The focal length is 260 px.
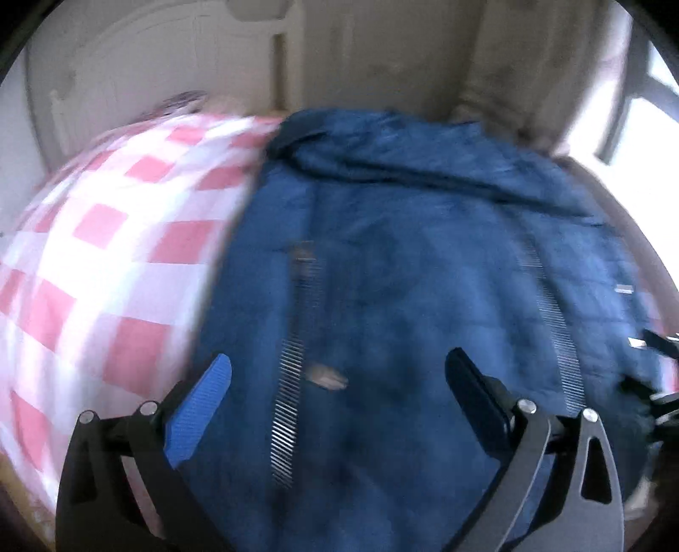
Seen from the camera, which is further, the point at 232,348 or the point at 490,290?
the point at 490,290

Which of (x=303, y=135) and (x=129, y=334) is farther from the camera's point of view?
(x=303, y=135)

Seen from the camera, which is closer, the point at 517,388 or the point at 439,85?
the point at 517,388

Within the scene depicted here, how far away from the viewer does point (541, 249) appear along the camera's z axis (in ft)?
0.66

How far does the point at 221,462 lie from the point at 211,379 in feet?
0.17

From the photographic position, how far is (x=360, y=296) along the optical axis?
16.5 centimetres

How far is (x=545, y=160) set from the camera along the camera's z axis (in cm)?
30.8

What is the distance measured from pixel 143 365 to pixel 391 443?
0.14m

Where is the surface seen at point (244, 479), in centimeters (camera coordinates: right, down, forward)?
(-4.5, 9.6, 9.1)

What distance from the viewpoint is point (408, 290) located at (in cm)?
16.8

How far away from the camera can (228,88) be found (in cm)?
78.6

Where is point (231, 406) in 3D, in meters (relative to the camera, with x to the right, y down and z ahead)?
(-0.055, 0.066, 0.115)

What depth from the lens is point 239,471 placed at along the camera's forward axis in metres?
0.09

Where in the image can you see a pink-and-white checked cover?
(105,255)

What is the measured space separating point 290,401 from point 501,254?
0.661 ft

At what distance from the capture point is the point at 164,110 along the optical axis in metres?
0.57

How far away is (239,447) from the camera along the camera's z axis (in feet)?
0.33

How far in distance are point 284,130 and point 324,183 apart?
100 millimetres
